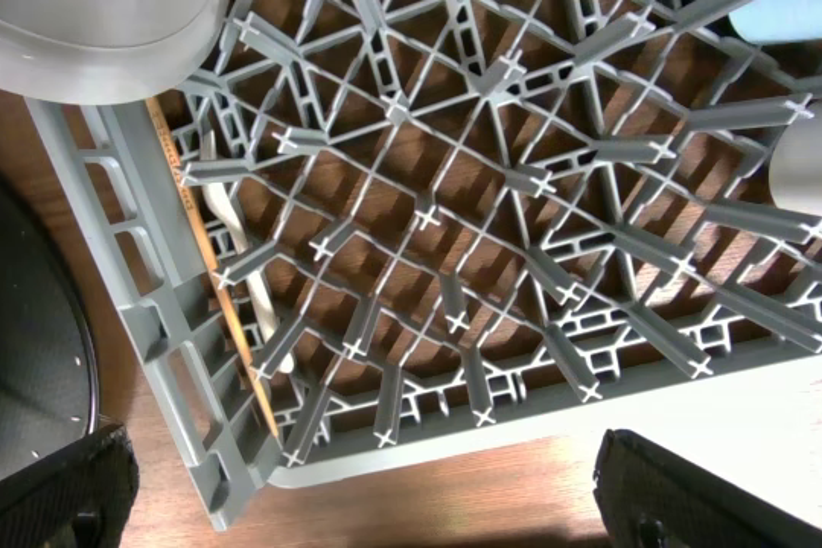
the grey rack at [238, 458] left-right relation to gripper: left
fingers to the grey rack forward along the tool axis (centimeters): 16.0
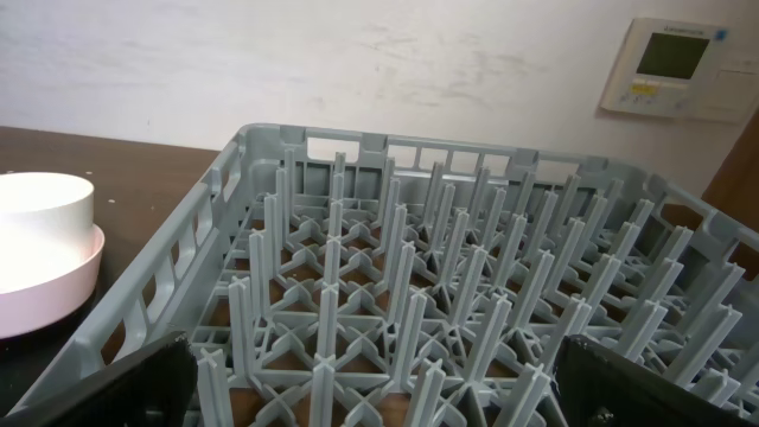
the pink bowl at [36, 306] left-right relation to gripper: left
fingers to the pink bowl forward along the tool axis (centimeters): 13.4
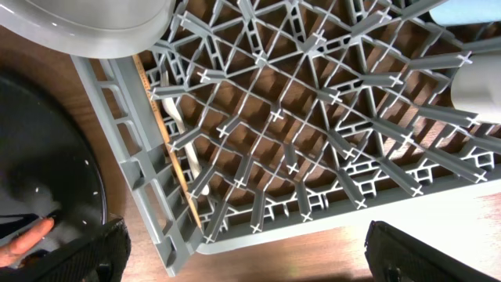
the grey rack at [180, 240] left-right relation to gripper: left
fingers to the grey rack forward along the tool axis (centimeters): 15.8
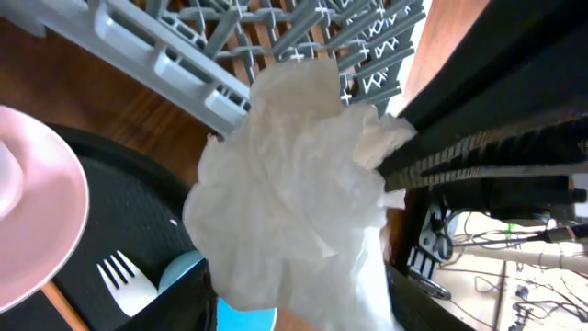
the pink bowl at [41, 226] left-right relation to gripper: left
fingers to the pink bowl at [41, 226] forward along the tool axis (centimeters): 9.0
